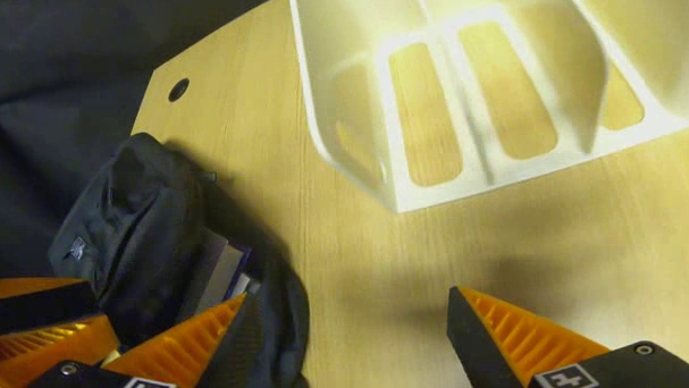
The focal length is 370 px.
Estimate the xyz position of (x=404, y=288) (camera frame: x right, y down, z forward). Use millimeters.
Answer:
(45, 82, 266)

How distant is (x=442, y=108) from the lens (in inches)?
11.97

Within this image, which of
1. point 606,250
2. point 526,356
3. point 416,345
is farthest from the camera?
point 416,345

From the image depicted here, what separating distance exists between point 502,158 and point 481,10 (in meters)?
0.190

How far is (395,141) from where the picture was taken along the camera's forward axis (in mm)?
315

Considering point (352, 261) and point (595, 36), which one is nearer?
point (595, 36)

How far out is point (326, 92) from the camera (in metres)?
0.225

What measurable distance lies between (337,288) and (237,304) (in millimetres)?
160

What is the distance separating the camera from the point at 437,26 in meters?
0.335

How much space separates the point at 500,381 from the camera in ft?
0.291

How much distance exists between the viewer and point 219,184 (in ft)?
1.400

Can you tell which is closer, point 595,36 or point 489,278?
point 595,36

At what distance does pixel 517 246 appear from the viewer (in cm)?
23.4

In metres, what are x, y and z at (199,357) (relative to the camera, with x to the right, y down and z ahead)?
(-0.046, 0.062, 0.101)

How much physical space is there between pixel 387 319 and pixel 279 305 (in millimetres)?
92

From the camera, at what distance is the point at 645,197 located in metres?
0.192

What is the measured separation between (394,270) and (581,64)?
209 millimetres

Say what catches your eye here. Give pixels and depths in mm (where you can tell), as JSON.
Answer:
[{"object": "white bookshelf", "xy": [517, 19], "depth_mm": 288}, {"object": "books", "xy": [217, 270]}]
